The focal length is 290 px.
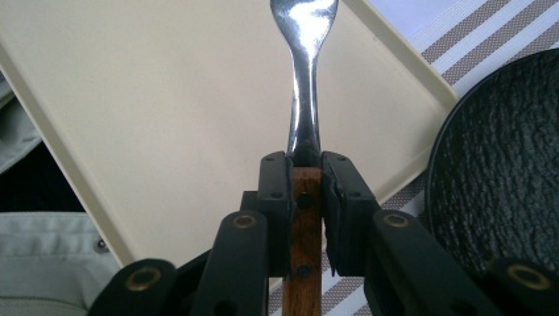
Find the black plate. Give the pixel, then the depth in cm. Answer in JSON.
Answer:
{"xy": [508, 163], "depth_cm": 19.4}

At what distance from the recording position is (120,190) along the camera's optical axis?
0.23 meters

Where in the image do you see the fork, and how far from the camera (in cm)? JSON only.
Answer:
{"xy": [306, 79], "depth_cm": 9.2}

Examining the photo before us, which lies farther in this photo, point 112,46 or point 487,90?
point 112,46

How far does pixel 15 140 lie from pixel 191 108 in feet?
0.54

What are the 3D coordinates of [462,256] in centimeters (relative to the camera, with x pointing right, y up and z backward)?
(11.9, -6.4, -18.4)

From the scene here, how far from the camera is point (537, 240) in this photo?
0.19 m

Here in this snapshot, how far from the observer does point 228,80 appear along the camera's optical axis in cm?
23.5

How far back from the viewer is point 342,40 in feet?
0.76

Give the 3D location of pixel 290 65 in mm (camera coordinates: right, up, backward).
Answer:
(9, 75, -232)

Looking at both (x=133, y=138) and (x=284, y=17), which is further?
(x=133, y=138)

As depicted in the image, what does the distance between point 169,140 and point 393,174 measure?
0.18m

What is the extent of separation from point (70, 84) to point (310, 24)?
0.25 m

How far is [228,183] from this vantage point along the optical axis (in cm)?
22.2

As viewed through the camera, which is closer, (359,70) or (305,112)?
(305,112)

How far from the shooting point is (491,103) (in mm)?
193

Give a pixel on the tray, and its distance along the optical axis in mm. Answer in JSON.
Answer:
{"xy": [165, 99], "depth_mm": 238}

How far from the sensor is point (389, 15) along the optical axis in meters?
0.23

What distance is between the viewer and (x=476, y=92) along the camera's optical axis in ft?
0.63

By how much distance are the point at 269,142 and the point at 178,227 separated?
0.315ft
